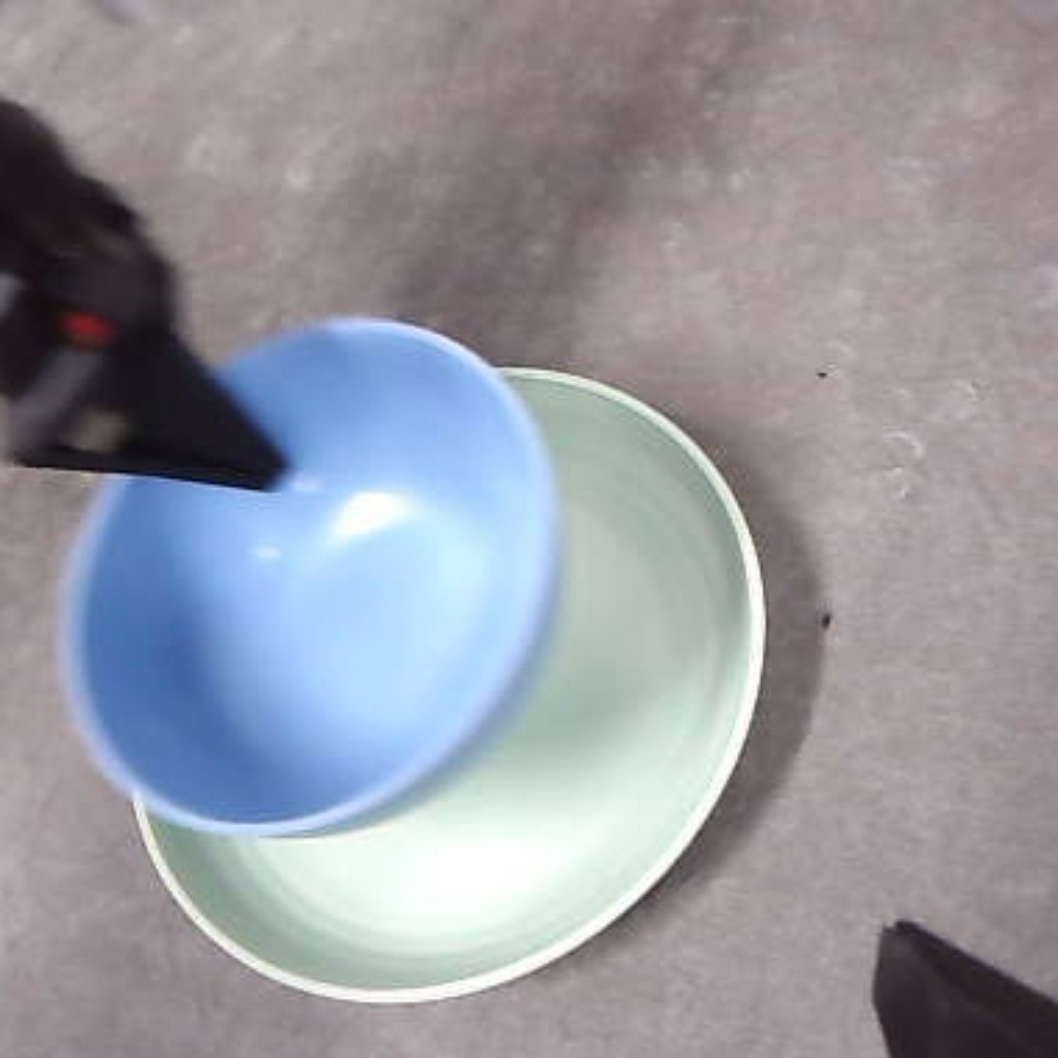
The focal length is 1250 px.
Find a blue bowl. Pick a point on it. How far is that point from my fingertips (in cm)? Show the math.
Where the fingertips would meet: at (424, 965), depth: about 12.3 cm
Blue bowl: at (285, 655), depth: about 37.4 cm
Ahead = object depth - fingertip depth = 37.4 - 12.3 = 25.1 cm
Right of the fingertips: about -4.0 cm
Down from the fingertips: about -3.2 cm
Distance = sqrt(ahead^2 + right^2 + down^2) = sqrt(25.1^2 + (-4.0)^2 + (-3.2)^2) = 25.6 cm
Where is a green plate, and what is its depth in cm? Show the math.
Position in the image: (452, 897)
Edges: (282, 980), (713, 473)
Apparent size = sqrt((713 - 282)^2 + (980 - 473)^2) = 665 px
Physical size: about 18.3 cm
Distance = focal length * physical size / apparent size = 1250 * 18.3 / 665 = 34.4 cm
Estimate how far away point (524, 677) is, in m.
0.30
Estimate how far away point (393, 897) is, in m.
0.36
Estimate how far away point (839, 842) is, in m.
0.32
